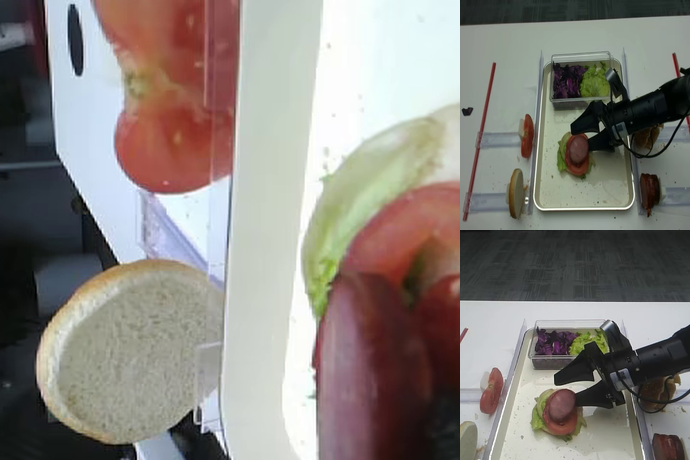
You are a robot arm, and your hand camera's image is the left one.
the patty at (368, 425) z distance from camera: 0.117 m.
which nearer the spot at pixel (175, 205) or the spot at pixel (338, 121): The spot at pixel (338, 121).
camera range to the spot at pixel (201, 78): 0.246 m.
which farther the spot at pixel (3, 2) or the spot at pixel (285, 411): The spot at pixel (3, 2).
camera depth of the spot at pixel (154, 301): 0.285 m.
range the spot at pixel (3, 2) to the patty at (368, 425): 3.504 m.
